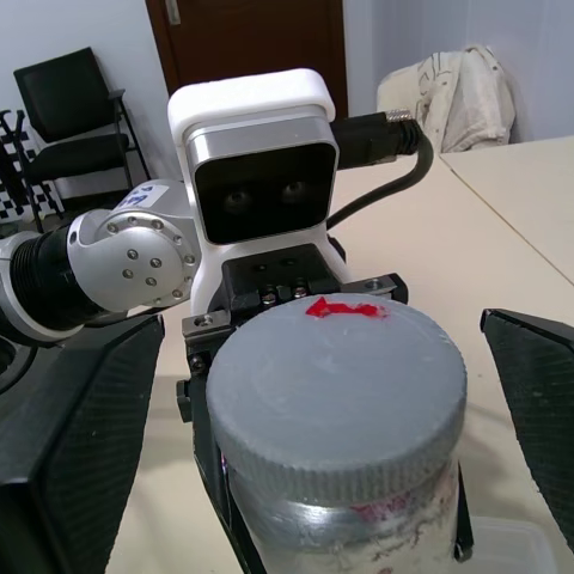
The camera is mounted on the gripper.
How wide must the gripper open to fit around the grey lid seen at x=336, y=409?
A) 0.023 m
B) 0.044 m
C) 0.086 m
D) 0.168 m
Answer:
B) 0.044 m
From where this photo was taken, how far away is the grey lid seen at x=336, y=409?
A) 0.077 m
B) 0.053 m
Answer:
A) 0.077 m
